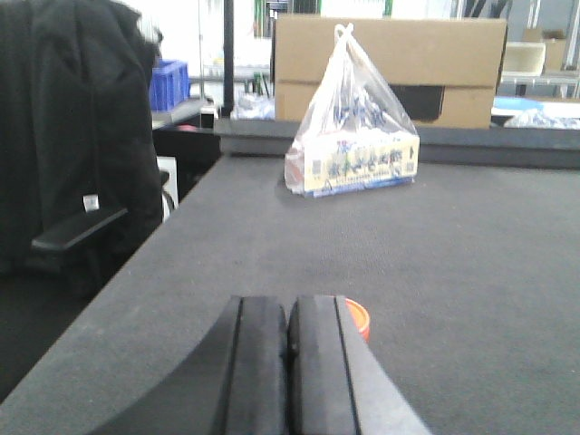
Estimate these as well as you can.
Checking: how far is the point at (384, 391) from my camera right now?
3.0 in
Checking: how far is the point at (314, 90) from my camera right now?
35.5 in
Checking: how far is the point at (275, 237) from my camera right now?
22.3 in
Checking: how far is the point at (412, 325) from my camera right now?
15.6 in
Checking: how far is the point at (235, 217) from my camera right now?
24.9 in
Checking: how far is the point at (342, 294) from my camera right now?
17.5 in
